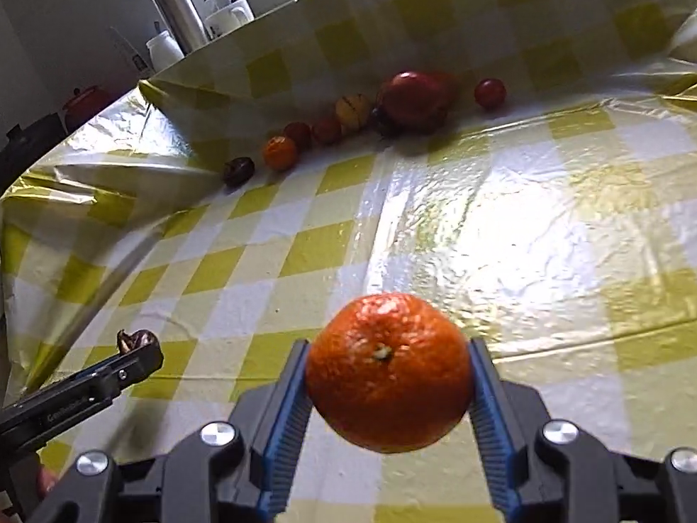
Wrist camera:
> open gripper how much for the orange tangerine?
4 cm.
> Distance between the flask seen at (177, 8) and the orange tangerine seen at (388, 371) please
84 cm.
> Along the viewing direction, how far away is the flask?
66 cm.
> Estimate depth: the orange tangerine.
9 cm.
